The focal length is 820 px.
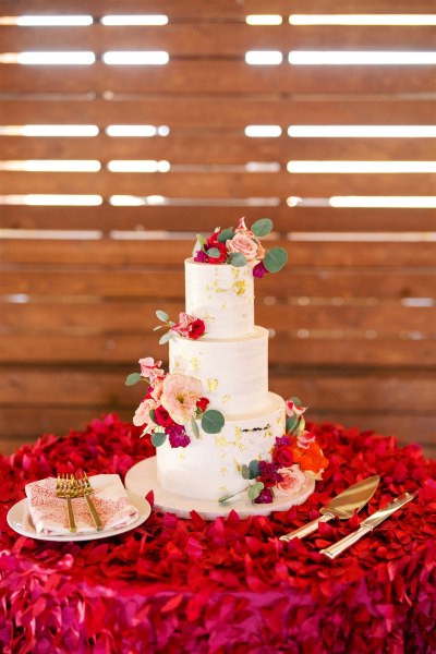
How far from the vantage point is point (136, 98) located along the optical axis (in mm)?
3418

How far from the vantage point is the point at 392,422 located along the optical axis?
3564 mm

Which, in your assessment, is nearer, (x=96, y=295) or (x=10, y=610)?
(x=10, y=610)

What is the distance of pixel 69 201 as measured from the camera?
11.6 ft

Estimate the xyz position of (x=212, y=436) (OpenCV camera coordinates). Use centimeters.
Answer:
(-1, 25, 188)

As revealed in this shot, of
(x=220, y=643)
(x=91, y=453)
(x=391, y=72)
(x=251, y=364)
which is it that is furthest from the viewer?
(x=391, y=72)

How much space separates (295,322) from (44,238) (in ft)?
3.77

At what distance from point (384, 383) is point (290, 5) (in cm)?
162

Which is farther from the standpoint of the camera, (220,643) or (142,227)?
(142,227)

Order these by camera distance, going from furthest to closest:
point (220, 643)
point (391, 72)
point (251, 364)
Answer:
point (391, 72)
point (251, 364)
point (220, 643)

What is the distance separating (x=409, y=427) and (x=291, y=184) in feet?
3.84

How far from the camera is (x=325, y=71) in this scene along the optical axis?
11.0ft

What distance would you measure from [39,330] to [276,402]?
1850mm

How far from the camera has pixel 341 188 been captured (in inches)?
135

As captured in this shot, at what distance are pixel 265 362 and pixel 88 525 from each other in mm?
570

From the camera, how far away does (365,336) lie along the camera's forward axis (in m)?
3.52

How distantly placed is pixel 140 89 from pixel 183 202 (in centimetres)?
50

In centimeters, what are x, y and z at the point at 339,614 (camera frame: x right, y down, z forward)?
(24, 56, 160)

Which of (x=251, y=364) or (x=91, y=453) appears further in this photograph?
(x=91, y=453)

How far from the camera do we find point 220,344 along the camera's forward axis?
187 cm

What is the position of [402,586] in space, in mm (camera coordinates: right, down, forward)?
(374, 526, 1652)

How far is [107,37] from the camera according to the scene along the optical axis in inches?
132

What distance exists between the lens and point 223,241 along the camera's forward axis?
194 centimetres
